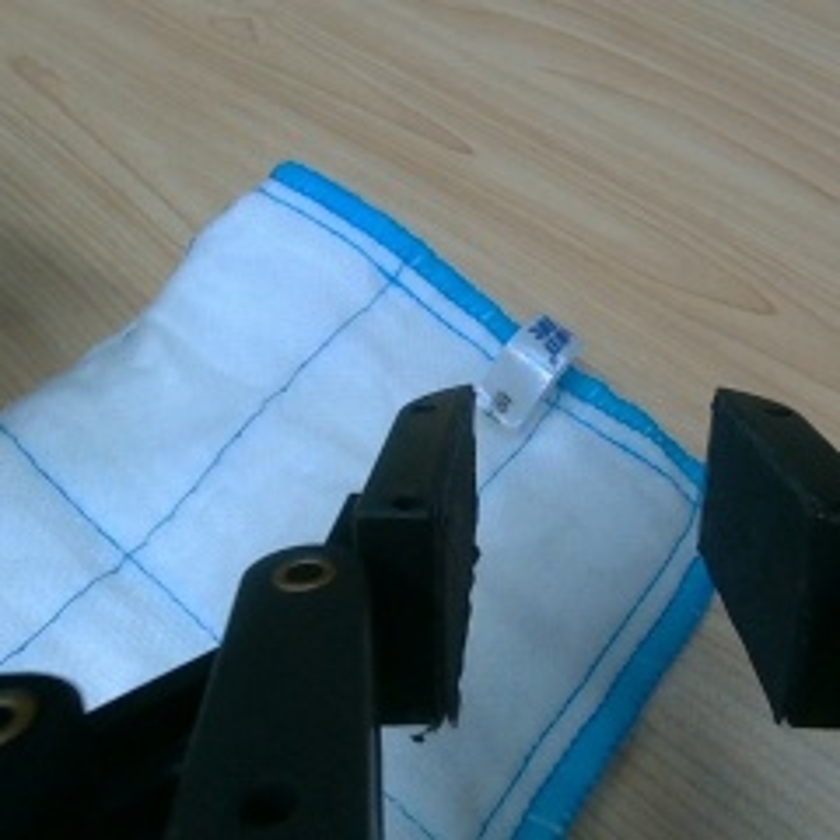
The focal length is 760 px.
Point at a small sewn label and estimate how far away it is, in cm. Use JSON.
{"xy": [537, 358], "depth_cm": 15.8}
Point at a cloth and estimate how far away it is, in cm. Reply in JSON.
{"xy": [50, 554], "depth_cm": 14.6}
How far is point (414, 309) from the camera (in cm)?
17.4
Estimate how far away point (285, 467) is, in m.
0.159
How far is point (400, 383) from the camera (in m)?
0.169
